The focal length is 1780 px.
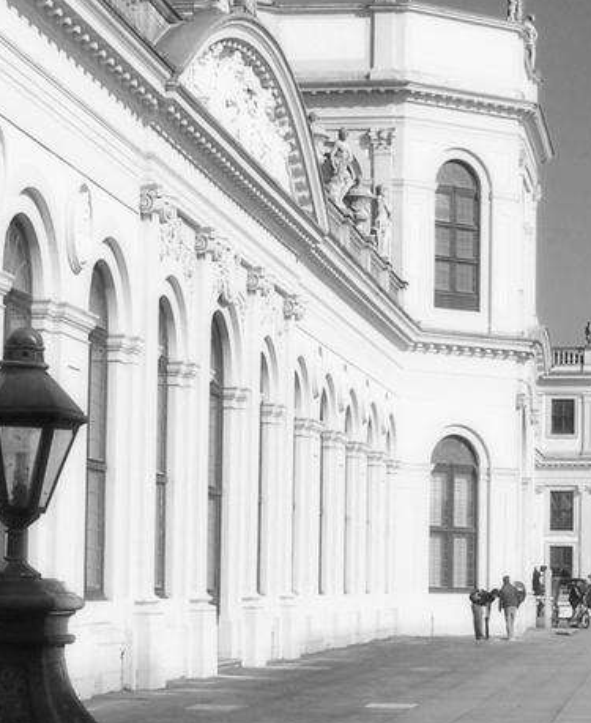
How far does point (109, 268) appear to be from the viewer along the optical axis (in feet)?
72.1

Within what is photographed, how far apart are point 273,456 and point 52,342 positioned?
1104cm

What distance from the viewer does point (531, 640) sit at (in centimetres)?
4315

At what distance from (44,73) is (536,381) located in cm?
3539

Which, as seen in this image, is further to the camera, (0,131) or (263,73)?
(263,73)

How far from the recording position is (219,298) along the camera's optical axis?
26979mm

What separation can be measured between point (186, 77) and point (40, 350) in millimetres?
18421

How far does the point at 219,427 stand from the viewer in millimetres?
27670

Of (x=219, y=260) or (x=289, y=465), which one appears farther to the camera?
(x=289, y=465)

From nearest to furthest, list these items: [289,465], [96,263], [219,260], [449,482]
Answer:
[96,263], [219,260], [289,465], [449,482]

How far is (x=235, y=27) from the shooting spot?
26644 millimetres

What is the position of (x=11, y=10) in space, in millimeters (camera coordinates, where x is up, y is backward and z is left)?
(3547, -18720, 2877)

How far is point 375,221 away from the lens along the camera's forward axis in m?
43.0

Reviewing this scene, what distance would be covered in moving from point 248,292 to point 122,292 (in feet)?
21.3

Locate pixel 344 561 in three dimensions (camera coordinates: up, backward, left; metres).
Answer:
(-4.26, -37.84, -1.04)

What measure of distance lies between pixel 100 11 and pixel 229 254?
740 centimetres

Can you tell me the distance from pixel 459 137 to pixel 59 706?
40.7 m

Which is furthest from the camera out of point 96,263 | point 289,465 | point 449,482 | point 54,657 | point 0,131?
point 449,482

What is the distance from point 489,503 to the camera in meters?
45.9

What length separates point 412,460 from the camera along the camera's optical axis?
149ft

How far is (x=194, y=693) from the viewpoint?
2167 cm

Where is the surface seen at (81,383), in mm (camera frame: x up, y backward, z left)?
(-259, -20471, 2438)

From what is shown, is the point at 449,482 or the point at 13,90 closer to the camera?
the point at 13,90
